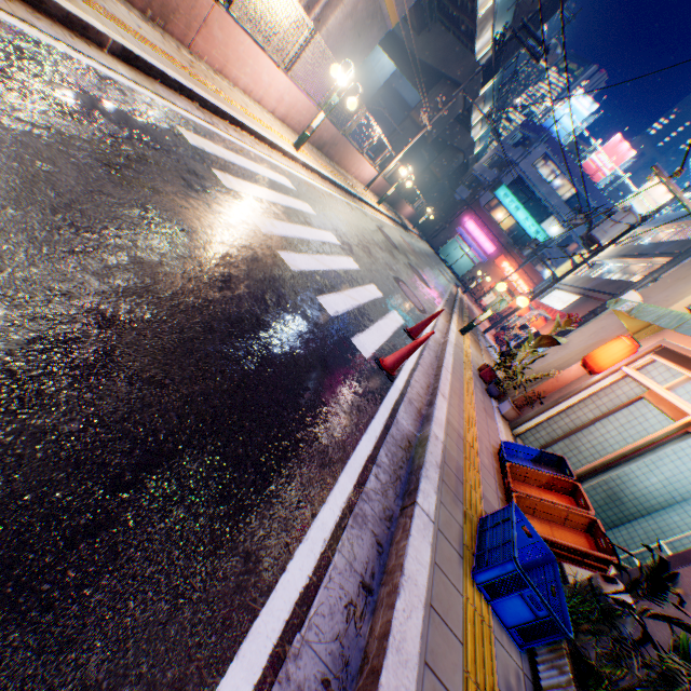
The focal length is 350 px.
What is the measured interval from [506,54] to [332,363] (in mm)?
28103

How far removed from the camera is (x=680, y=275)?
7480 millimetres

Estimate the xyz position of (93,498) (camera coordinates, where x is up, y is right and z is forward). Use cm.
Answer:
(-63, -104, 142)

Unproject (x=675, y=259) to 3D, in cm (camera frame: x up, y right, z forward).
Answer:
(360, 1382, 1448)

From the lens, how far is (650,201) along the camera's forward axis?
35719mm

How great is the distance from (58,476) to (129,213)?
7.12ft

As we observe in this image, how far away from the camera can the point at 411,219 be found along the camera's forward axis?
118ft

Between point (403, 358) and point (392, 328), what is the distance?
179cm

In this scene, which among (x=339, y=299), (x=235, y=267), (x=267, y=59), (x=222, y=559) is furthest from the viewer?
(x=267, y=59)

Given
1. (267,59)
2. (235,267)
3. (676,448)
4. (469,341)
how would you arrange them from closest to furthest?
1. (235,267)
2. (676,448)
3. (267,59)
4. (469,341)

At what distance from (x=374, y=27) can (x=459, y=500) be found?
1568 cm

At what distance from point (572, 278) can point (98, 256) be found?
96.9ft

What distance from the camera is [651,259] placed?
57.9 ft

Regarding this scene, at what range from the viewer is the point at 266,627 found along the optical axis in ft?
5.27

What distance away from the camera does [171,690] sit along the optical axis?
124 cm

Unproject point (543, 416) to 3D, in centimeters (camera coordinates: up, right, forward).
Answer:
(-149, 419, 730)

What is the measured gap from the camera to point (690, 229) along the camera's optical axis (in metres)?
18.9

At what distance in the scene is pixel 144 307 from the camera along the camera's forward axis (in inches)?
89.1

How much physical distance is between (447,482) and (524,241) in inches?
1671

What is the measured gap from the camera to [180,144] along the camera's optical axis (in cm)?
440

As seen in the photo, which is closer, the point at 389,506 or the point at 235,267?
the point at 389,506

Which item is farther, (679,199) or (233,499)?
(679,199)

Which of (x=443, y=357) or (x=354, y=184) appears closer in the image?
(x=443, y=357)
